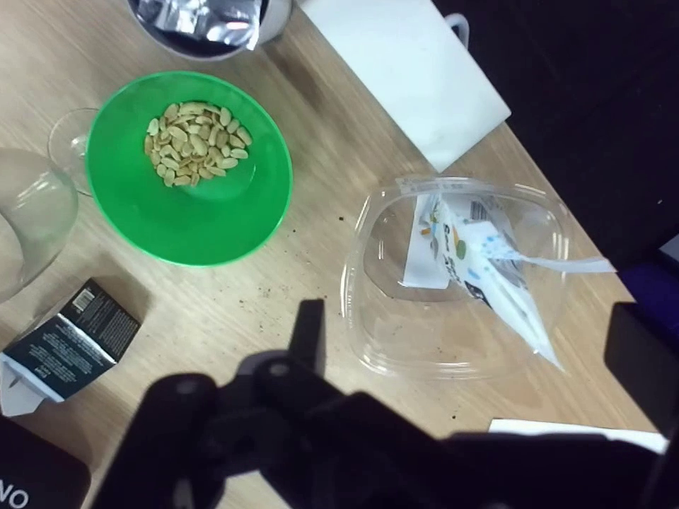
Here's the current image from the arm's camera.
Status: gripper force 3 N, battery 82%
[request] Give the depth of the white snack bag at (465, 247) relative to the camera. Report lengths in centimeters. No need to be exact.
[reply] about 35 cm
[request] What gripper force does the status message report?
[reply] 3 N
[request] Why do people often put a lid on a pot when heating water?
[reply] A lid keeps the heat in, so the water boils faster.
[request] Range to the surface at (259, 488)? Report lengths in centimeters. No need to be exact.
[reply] about 64 cm
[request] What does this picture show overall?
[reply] A wooden table seen from above holds a green bowl of peanuts, a clear plastic container with a torn wrapper, a wine glass and a small dark box, with a black gripper at the bottom edge.
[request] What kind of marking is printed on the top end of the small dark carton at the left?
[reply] It has a barcode printed on it.
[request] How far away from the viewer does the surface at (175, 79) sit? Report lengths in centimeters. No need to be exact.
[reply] about 40 cm
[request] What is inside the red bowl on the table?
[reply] The bowl is actually green, and it holds what look like peanuts.
